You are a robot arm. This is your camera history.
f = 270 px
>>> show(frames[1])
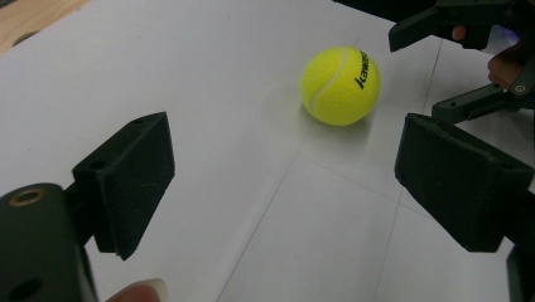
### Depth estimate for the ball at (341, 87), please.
roughly 8.2in

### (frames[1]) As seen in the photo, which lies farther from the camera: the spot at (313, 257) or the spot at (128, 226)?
the spot at (313, 257)

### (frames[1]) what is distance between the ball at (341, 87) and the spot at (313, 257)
roughly 5.0in

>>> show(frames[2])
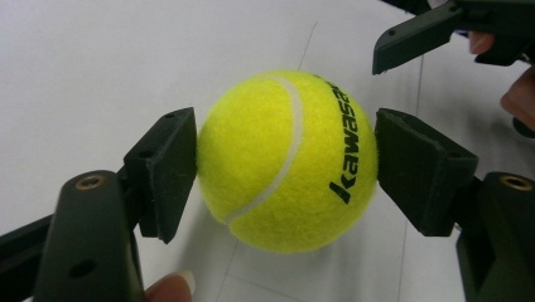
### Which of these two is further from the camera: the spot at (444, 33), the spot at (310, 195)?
the spot at (444, 33)

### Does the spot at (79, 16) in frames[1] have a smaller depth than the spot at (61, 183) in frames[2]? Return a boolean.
false

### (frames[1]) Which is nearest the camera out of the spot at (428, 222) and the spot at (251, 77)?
the spot at (428, 222)

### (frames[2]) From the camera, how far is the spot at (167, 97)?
roughly 6.3in

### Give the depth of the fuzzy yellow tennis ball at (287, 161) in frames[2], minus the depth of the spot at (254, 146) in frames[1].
-6.7in

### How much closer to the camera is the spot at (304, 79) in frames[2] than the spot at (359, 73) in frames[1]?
5.0in

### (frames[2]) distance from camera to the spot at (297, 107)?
roughly 2.7in

